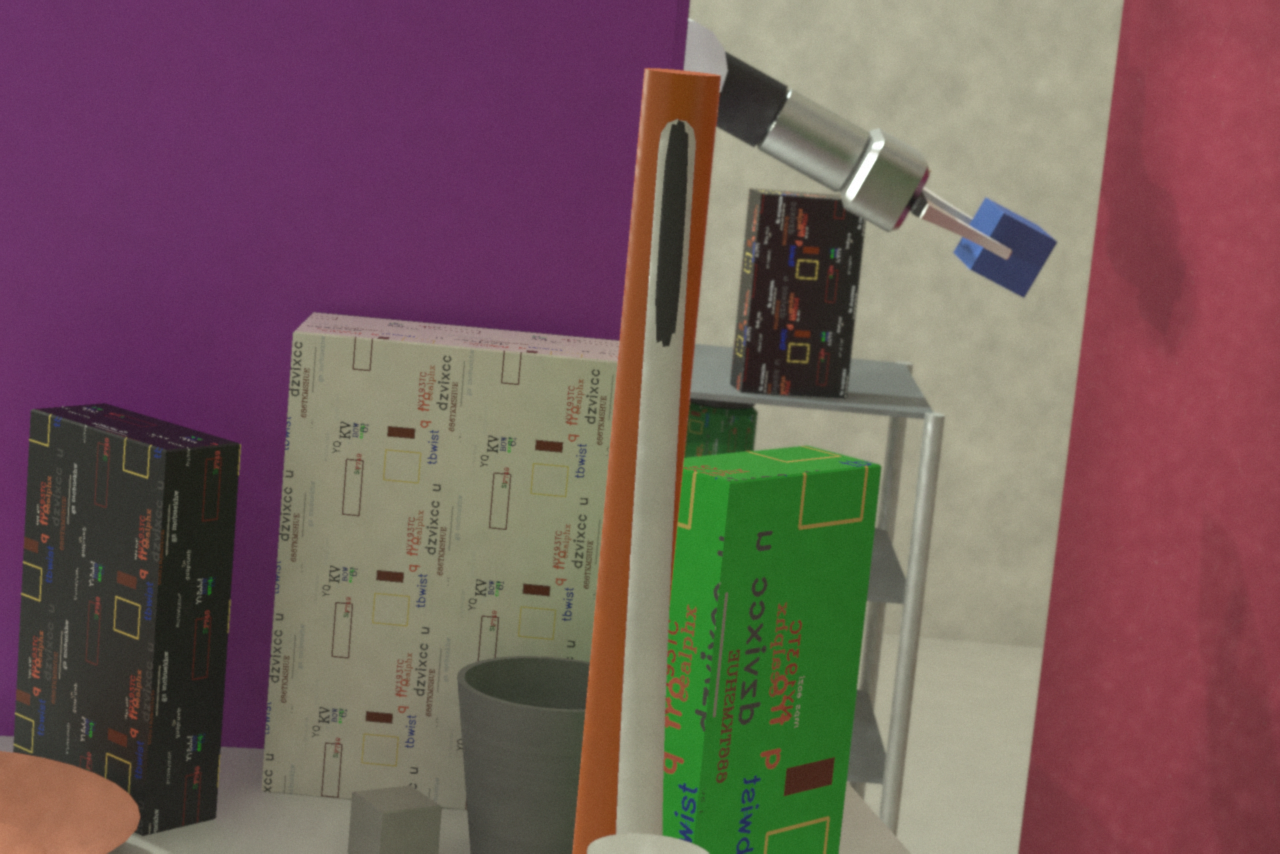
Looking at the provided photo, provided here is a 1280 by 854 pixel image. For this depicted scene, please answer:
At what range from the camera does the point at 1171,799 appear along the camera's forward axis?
1707mm

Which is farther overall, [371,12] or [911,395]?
[911,395]

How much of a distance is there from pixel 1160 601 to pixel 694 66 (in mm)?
470

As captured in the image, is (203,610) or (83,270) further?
(83,270)

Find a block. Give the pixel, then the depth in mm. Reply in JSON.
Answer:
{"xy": [394, 822], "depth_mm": 1044}

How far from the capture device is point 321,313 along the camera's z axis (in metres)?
1.153

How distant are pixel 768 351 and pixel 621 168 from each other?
3.449ft

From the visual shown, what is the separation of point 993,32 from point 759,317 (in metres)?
2.437

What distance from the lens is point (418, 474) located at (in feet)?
3.631

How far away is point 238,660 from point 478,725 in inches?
7.15

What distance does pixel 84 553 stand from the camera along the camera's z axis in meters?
1.076

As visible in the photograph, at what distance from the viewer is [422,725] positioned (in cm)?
112.6

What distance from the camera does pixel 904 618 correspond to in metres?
2.219

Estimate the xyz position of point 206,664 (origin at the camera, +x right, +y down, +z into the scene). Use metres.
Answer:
(-0.178, 0.097, 1.073)

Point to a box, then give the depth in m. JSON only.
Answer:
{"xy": [426, 538], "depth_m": 1.112}

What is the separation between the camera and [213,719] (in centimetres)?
108.1

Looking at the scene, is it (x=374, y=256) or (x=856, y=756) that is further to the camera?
(x=856, y=756)

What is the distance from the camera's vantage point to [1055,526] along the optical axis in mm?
4663

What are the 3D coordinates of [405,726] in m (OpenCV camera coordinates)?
(-0.101, 0.129, 1.127)
